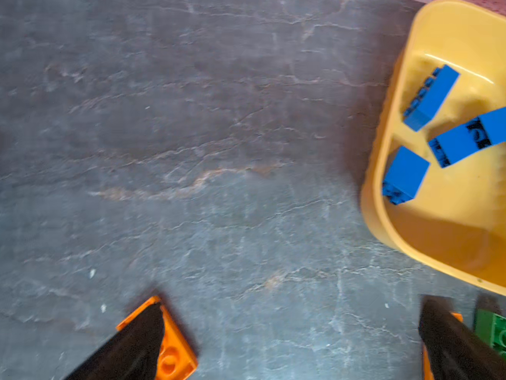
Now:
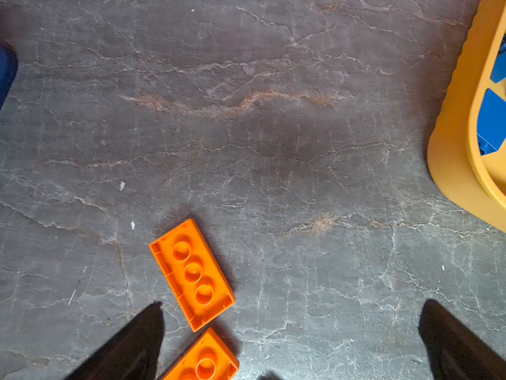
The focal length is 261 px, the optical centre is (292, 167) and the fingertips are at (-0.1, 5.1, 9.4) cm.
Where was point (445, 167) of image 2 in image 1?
[370, 218]
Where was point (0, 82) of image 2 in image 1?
out of view
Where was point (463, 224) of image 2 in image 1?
[400, 263]
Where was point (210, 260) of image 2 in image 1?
[173, 331]
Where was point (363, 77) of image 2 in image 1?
[300, 143]
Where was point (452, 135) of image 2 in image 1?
[369, 192]
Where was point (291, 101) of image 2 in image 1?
[239, 174]
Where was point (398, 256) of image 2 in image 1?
[344, 301]
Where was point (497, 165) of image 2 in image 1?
[424, 205]
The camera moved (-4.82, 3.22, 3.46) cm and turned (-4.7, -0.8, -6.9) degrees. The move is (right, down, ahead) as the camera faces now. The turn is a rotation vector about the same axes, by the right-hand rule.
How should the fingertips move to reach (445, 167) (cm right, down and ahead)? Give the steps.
Same point in image 1: (370, 218)
Lens distortion: small
Corrected for the turn = (370, 218) rotated by (4.7, 0.8, 6.9) degrees = (368, 205)
Shift in x = 368 - 445 = -77 px
Pixels from centre = 368 - 292 = 76 px
Depth = (focal length · move right - pixels from centre · move ahead) / shift = (261 · (-4.82) - 76 · 3.46) / (-77) = (-1258.02 - 262.96) / (-77) = -1520.98 / (-77) = 19.8 cm
Right of the camera = (x - centre x) · depth / focal length = (445 - 292) · 19.8 / 261 = 11.6 cm
Down from the camera = (y - centre y) · depth / focal length = (167 - 167) · 19.8 / 261 = 0.0 cm
From the fingertips = (right, down, depth) - fingertips = (11.6, 0.0, 19.8) - (-0.1, 5.1, 9.4) = (11.7, -5.1, 10.4) cm
Would the fingertips close on that exact spot? no
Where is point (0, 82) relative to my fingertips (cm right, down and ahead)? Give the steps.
Same point in image 1: out of view, so can't triangulate
Depth by eye ≈ 19.2 cm
Right of the camera ≈ -21.6 cm
Down from the camera ≈ -5.9 cm
From the fingertips = (right, down, depth) - fingertips = (-21.6, -5.9, 19.2) - (-0.1, 5.1, 9.4) = (-21.5, -11.0, 9.8) cm
Would the fingertips close on that exact spot? no
